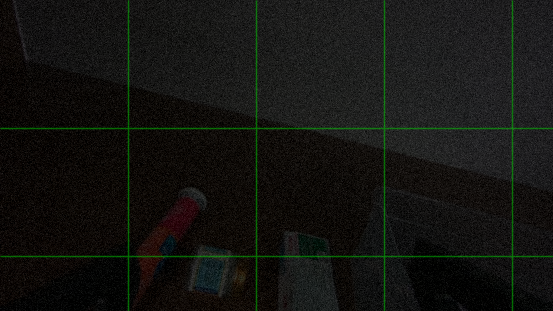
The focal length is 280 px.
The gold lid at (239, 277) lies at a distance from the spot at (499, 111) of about 63.0 centimetres.
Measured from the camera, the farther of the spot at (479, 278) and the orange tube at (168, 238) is the orange tube at (168, 238).
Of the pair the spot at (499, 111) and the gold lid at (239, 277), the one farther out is the spot at (499, 111).
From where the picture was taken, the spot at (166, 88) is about 60.9 centimetres away.
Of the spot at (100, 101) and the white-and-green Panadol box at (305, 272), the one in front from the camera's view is the white-and-green Panadol box at (305, 272).
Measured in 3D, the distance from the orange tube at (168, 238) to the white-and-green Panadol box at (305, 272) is 13.1 centimetres.
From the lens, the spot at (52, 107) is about 46.2 centimetres away.
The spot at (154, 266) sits 23.9 centimetres from the camera.
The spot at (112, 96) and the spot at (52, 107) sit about 10.7 centimetres from each other.
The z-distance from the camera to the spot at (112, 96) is 54.8 centimetres.
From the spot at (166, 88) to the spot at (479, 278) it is 63.9 centimetres.
